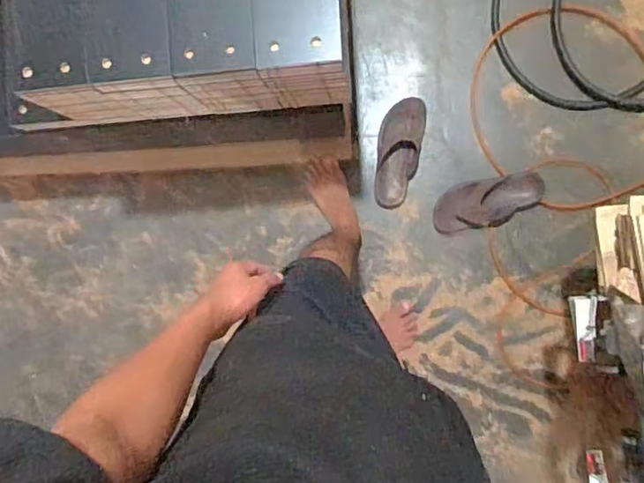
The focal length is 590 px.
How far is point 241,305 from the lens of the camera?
2.165 feet

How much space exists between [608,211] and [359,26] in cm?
77.6

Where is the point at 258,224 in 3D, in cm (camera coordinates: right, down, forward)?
(-15.8, -4.2, 146.3)

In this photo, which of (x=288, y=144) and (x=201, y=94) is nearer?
(x=201, y=94)

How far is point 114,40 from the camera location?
0.909 metres

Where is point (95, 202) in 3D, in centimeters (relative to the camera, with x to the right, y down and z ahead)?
(-57.1, -9.9, 150.0)

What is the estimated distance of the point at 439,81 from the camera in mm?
1431

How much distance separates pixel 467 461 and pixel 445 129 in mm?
972

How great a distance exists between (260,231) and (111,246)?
1.292 feet

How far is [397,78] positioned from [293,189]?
1.209 feet

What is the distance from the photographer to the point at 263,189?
1.453 m

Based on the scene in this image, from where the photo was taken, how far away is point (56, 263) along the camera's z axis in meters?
1.545

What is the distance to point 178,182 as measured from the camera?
1.477 m

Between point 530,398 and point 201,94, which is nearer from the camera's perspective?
point 201,94

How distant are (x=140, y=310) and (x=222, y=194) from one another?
0.377 metres

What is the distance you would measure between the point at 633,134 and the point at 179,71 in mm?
1034

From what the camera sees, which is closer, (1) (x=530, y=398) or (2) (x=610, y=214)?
(2) (x=610, y=214)

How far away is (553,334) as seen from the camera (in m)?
1.382

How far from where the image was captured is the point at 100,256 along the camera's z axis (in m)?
1.522

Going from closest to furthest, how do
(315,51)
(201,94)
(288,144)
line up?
(315,51) → (201,94) → (288,144)

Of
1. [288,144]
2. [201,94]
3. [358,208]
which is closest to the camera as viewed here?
[201,94]

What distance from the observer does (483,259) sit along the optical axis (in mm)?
1405

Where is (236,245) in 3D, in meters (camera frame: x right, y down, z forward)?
(-0.210, 0.010, 1.463)
